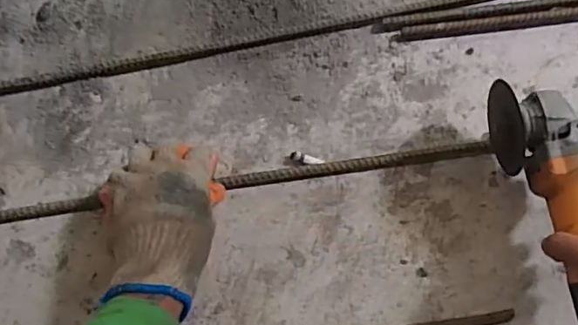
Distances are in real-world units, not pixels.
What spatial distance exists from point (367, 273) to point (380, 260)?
0.018 metres

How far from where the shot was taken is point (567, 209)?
468 mm

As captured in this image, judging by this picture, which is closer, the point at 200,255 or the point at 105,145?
the point at 200,255

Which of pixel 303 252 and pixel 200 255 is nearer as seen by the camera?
pixel 200 255

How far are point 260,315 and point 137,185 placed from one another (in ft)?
0.586

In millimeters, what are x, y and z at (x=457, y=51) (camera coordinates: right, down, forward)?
(179, -118, 577)

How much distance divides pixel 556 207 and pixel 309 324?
0.253 metres

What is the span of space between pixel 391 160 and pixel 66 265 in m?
0.338

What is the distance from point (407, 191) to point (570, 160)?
0.158m

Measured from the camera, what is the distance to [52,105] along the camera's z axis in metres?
0.567

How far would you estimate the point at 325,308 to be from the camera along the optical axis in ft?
1.770

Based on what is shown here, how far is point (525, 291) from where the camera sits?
54.1cm

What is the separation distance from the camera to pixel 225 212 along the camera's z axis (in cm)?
55.0

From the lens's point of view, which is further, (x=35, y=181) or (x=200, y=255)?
(x=35, y=181)

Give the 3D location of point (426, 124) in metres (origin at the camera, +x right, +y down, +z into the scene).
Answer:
(0.144, -0.040, 0.568)

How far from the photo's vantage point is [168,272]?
1.421ft

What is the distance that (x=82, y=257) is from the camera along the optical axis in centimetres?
54.3

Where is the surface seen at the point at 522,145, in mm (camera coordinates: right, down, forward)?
(208, -16, 481)

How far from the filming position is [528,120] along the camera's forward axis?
48.5cm

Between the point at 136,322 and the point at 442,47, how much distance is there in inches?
16.01

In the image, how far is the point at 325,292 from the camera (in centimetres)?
54.2
